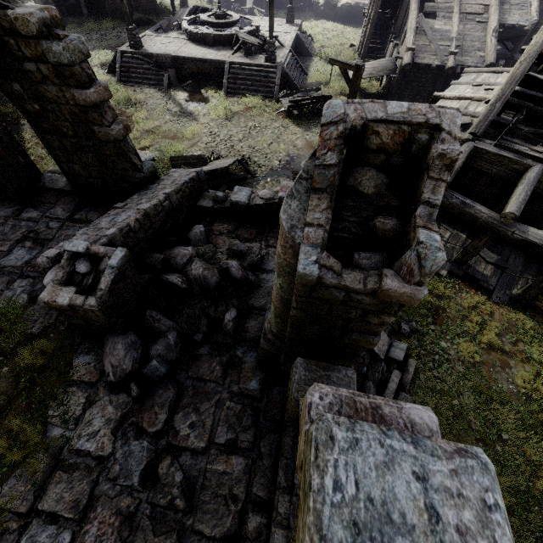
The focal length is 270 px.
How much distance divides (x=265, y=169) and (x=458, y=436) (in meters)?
13.0

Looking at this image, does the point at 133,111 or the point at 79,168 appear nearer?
the point at 79,168

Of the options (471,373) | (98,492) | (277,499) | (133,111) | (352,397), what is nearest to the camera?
(352,397)

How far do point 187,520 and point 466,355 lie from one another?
314 inches

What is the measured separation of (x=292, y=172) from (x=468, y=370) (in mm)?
11191

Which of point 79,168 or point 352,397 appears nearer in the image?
point 352,397

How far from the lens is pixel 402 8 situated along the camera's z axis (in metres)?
19.9

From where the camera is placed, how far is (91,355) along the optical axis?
6582mm

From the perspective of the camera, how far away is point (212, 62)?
62.4ft

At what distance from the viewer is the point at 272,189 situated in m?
8.99

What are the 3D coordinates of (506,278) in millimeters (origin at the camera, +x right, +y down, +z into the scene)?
(8699, 266, 10031)

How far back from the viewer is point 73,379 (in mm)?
6250

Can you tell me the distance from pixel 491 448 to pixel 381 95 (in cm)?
2165

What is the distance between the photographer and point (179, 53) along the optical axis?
19656mm

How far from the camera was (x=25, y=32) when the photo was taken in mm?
6094

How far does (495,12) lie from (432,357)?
2201 centimetres

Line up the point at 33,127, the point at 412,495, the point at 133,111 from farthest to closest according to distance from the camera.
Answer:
1. the point at 133,111
2. the point at 33,127
3. the point at 412,495

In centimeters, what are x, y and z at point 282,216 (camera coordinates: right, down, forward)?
(12, -64, 316)

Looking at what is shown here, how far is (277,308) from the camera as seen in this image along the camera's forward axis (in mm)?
4559

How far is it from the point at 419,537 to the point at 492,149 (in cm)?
1227

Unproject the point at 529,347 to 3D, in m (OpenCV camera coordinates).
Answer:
(7.88, 2.32, 8.31)

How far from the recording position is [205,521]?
491 centimetres
